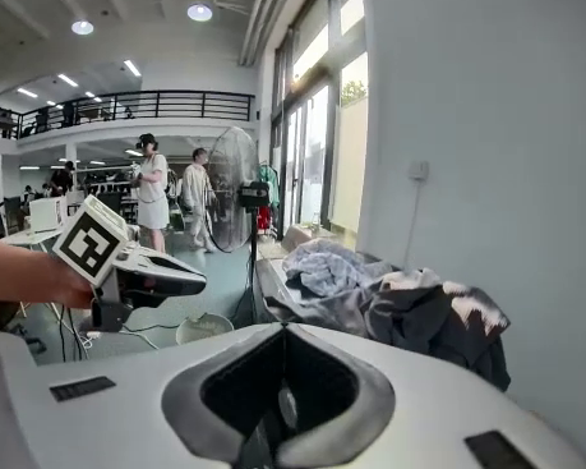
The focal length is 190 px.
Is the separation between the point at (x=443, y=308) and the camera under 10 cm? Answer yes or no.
no
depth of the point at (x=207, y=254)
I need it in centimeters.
approximately 281.9 cm
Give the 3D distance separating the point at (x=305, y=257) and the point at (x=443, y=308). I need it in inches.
approximately 15.9 in
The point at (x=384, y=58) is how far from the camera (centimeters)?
approximately 82.7 cm
